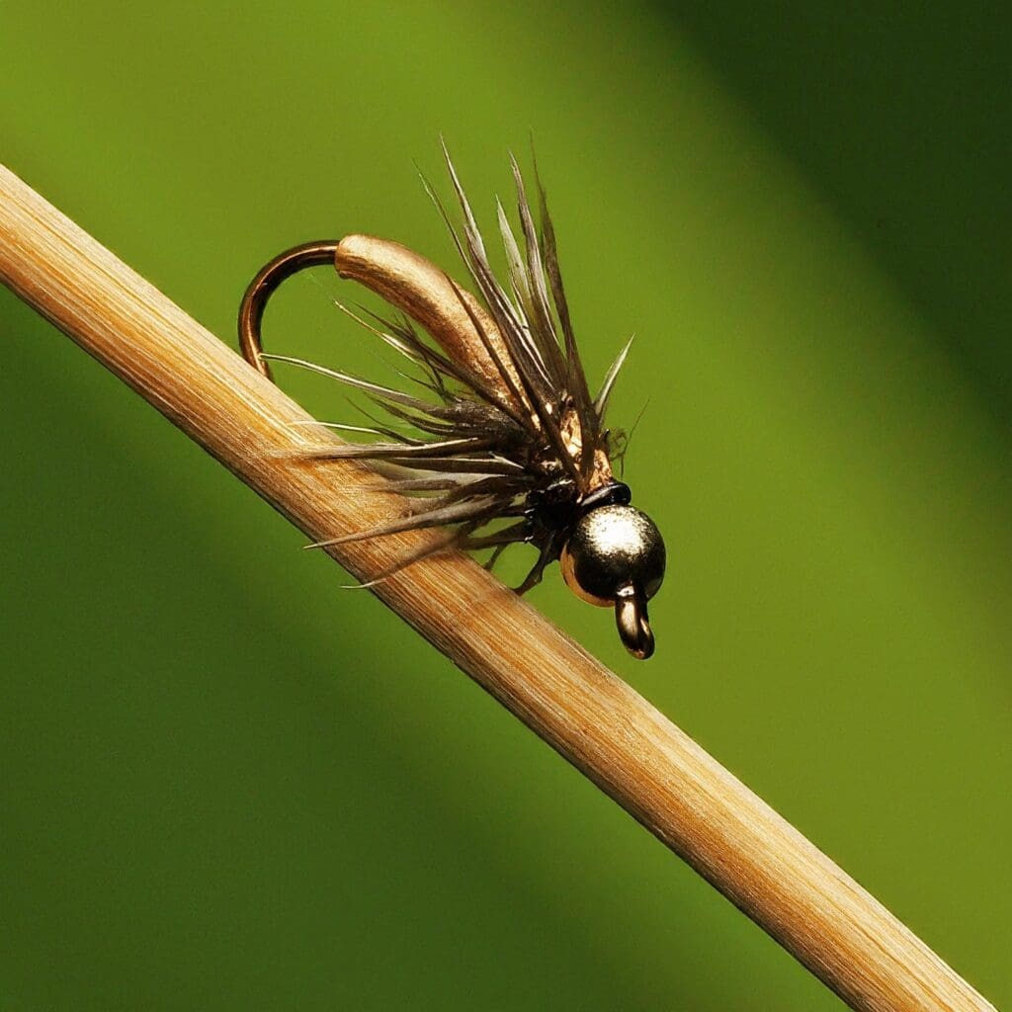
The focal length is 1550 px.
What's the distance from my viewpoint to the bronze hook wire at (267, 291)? The camera is 4.4 centimeters from the bronze hook wire at (267, 291).
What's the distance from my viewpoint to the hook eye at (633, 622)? The camera is 3.9 centimeters from the hook eye at (633, 622).
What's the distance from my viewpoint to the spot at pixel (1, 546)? The camera is 4.9 centimeters from the spot at pixel (1, 546).
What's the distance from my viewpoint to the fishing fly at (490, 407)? The camera is 4.0 centimeters from the fishing fly at (490, 407).
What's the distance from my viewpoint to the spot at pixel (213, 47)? The camera is 4.9 centimeters from the spot at pixel (213, 47).
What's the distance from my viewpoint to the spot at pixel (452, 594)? The camera is 4.0 centimeters from the spot at pixel (452, 594).
